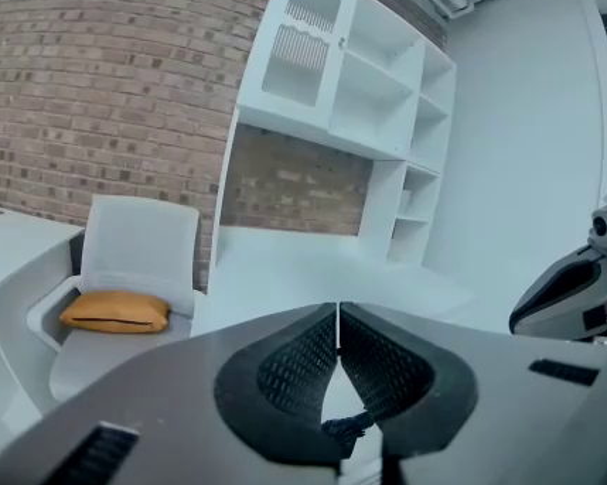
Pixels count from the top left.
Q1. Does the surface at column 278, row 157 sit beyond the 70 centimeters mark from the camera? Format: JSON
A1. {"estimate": true}

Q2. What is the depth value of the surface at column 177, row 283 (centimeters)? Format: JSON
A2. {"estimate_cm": 80.4}

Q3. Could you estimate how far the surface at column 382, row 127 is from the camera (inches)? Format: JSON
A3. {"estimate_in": 35.0}

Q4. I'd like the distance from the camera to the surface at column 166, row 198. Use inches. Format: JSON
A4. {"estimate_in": 31.7}

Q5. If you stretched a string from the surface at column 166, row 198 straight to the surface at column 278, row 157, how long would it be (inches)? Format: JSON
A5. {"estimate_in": 19.7}

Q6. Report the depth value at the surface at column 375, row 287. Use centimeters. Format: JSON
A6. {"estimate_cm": 73.2}

